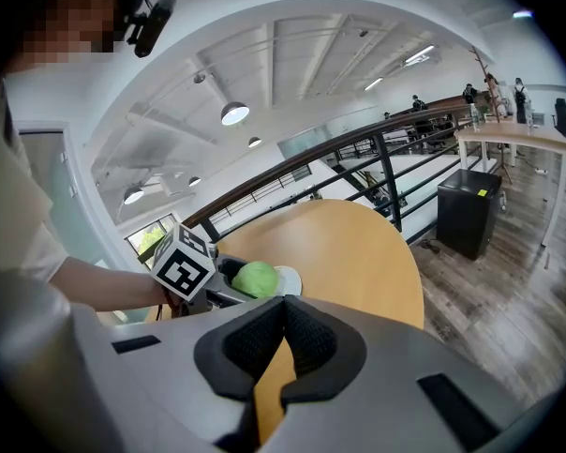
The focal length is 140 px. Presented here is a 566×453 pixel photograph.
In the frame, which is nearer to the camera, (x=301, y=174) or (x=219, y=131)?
(x=219, y=131)

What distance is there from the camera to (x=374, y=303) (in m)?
0.17

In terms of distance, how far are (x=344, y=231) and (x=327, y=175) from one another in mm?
4475

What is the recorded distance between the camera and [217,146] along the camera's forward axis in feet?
17.67

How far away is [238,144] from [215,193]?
2.41 metres

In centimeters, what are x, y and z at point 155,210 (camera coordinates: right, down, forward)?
(-447.7, -53.9, 398.1)

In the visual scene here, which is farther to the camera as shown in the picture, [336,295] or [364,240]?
[364,240]

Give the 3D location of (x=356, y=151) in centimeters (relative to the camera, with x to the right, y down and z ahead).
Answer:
(311.8, -319.5, 517.1)

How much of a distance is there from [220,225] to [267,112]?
18.256ft

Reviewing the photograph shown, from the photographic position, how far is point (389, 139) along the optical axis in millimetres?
3498

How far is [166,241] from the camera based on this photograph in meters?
0.17

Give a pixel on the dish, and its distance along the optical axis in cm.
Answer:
(290, 279), 29.3 cm

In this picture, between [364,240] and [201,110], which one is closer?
[364,240]

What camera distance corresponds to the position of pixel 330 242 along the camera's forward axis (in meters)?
0.34

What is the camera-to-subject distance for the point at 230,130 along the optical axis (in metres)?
5.20

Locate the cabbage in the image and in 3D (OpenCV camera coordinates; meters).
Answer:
(257, 278), at (-0.046, 0.091, 0.241)

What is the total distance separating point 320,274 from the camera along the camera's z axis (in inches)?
10.69

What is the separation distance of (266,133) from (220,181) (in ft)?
9.70

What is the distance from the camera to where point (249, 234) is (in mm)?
716
